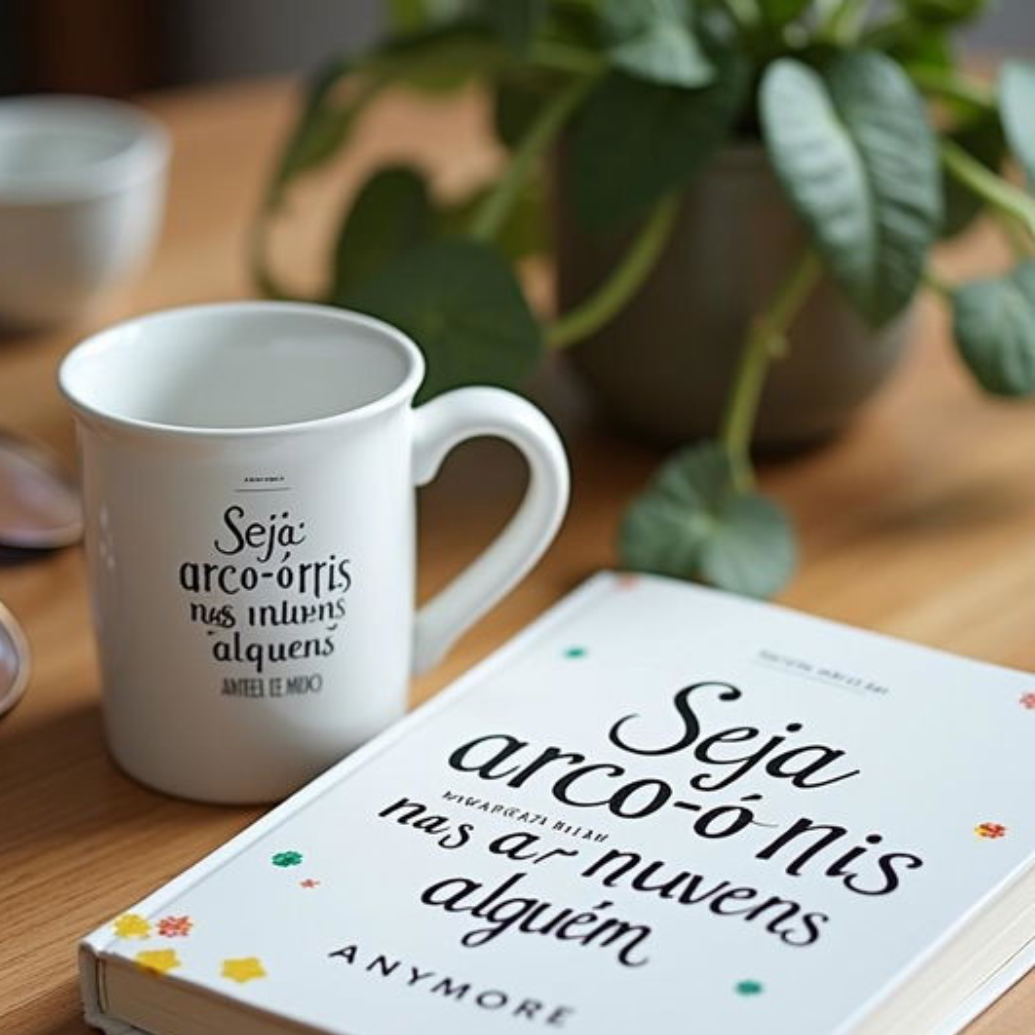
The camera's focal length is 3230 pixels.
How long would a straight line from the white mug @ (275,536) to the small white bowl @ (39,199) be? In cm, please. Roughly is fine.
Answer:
29 cm or so.
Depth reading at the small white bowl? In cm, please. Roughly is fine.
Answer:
Approximately 98 cm.
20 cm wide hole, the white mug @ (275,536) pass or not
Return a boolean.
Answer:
True
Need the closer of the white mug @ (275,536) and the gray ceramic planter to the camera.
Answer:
Going with the white mug.
